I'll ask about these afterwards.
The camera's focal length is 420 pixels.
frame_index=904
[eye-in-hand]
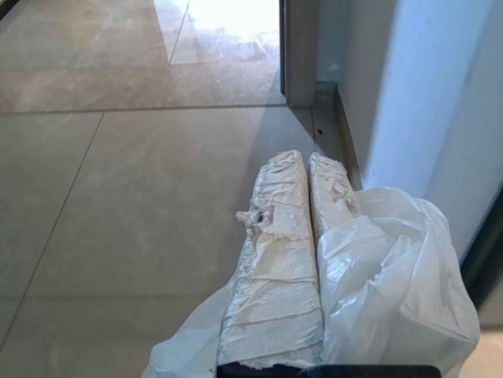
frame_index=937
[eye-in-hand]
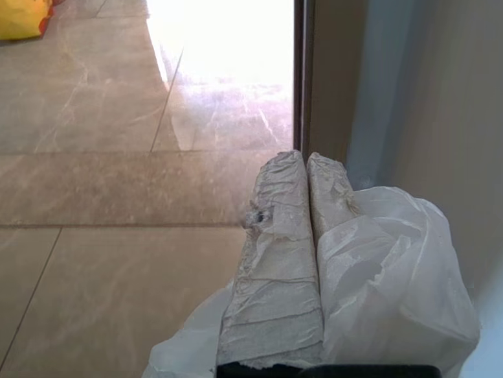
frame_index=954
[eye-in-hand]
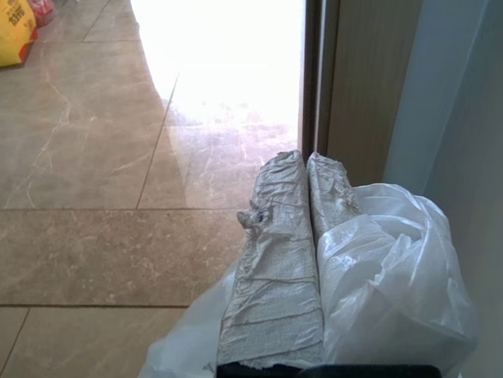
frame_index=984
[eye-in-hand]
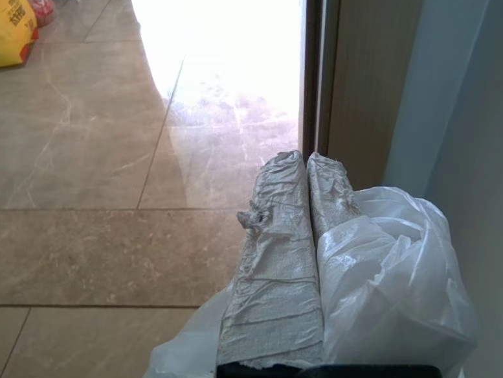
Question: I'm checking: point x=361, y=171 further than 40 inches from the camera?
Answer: No.

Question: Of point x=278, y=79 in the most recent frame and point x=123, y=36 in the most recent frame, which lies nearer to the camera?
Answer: Point x=278, y=79 in the most recent frame.

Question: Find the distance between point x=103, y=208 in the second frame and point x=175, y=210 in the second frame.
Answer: About 6.9 inches.

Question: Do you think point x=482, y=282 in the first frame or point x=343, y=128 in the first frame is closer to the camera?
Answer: Point x=482, y=282 in the first frame.

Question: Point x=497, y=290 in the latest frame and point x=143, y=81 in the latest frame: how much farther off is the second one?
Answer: About 40.2 inches.

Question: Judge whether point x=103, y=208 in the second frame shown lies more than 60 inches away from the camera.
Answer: No.

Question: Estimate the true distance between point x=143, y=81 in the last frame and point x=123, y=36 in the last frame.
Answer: About 13.4 inches.

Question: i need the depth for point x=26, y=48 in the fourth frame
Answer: About 60.2 inches.

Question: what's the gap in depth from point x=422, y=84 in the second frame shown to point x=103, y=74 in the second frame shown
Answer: About 34.6 inches.

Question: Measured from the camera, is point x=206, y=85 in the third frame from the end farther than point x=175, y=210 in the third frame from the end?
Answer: Yes.

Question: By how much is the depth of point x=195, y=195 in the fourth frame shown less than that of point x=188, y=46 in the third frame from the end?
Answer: 19.9 inches.

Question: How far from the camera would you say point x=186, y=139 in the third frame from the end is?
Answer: About 46.3 inches.

